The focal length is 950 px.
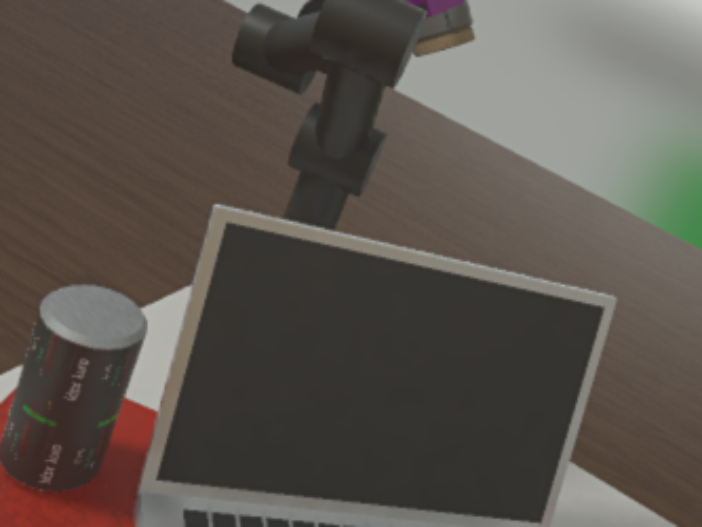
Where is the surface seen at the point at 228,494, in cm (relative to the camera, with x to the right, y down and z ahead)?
(-8.2, 15.7, 67.4)

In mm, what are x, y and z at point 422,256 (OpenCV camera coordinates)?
(51, -5, 678)

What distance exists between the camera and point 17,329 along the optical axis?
7.498 ft

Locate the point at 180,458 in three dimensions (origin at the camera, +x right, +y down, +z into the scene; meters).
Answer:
(-0.113, 0.129, 0.657)

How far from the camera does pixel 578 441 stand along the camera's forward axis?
2727 mm

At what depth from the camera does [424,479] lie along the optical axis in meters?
0.718

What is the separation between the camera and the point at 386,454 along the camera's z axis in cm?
70.4

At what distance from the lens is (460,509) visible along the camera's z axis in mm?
733

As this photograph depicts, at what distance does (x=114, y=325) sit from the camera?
0.609 m

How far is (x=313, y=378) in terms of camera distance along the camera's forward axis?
0.673m

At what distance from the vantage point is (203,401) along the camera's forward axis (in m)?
0.653

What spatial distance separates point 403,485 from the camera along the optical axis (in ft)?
2.342
